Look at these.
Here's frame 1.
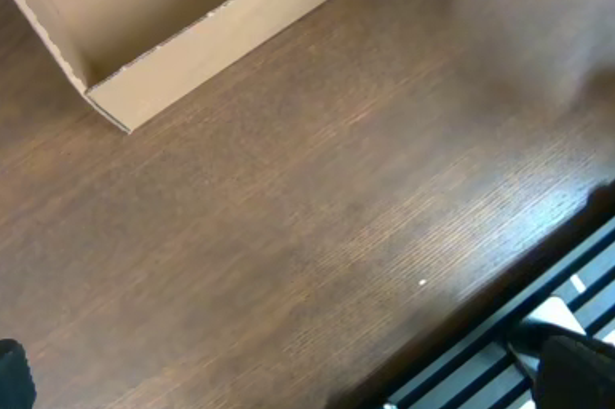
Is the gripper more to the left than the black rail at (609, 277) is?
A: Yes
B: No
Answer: A: Yes
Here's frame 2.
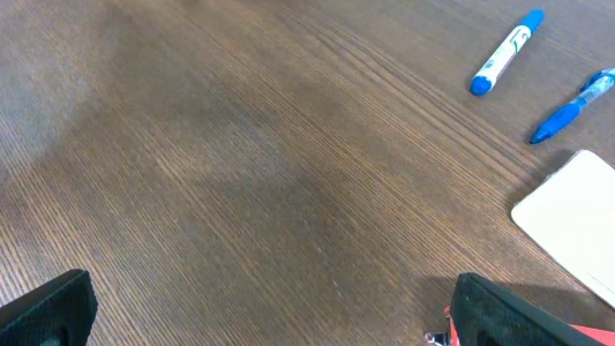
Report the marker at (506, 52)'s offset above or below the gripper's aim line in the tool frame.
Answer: up 1.7cm
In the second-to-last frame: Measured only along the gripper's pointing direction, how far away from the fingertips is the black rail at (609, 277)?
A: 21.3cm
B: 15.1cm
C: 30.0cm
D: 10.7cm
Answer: A: 21.3cm
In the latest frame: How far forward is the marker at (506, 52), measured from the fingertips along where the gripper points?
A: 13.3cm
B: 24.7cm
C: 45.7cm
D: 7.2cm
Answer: B: 24.7cm
